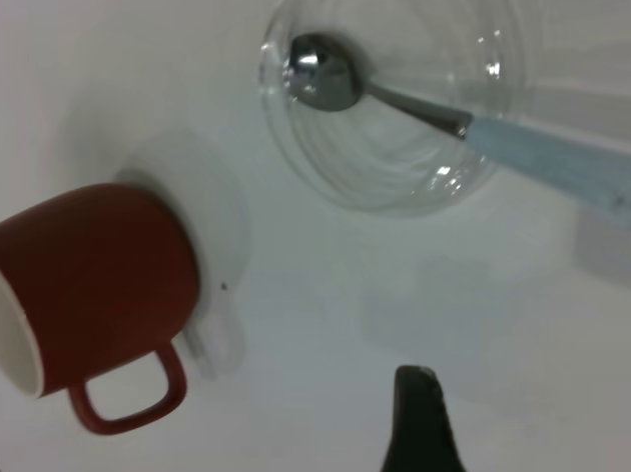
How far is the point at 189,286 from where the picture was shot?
30.6 cm

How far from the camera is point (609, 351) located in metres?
0.185

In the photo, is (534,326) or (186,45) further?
(186,45)

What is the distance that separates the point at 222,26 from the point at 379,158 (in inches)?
3.39

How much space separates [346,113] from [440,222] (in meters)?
0.051

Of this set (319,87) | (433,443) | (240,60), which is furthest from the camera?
(240,60)

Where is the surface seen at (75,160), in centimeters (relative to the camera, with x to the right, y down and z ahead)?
(-14.0, -4.4, 35.8)

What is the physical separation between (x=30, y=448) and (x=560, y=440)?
0.595m

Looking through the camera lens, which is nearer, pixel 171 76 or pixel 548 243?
pixel 548 243

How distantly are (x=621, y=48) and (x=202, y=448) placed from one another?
32.3cm

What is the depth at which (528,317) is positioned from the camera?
19.9 cm

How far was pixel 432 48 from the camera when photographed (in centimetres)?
18.9

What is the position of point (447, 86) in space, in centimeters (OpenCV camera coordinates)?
(4.0, -4.6, 19.0)

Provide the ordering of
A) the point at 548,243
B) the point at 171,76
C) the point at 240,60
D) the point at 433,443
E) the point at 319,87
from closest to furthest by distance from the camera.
the point at 433,443, the point at 548,243, the point at 319,87, the point at 240,60, the point at 171,76

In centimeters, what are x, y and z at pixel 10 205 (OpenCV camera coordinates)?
(-22.1, -2.2, 44.4)

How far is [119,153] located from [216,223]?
3.00 inches

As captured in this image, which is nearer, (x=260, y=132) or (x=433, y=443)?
(x=433, y=443)

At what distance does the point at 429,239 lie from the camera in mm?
214

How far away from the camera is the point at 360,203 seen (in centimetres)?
22.8

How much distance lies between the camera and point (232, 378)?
0.329 meters

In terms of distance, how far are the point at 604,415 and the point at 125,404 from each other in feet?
1.105

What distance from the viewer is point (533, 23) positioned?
0.550 feet

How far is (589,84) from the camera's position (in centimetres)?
16.3
